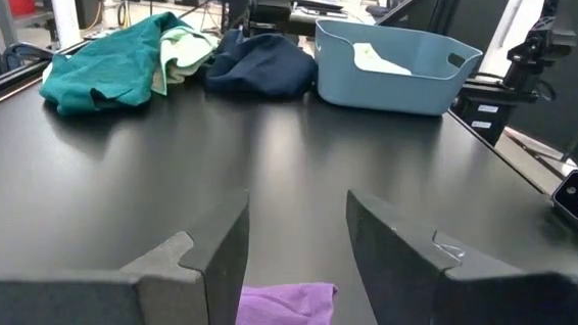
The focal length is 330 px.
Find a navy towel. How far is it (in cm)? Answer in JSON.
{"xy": [262, 67], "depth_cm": 57.5}
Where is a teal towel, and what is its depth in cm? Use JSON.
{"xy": [99, 80], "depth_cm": 48.0}
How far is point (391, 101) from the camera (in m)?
0.576
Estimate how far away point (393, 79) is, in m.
0.552
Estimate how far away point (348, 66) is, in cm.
54.0
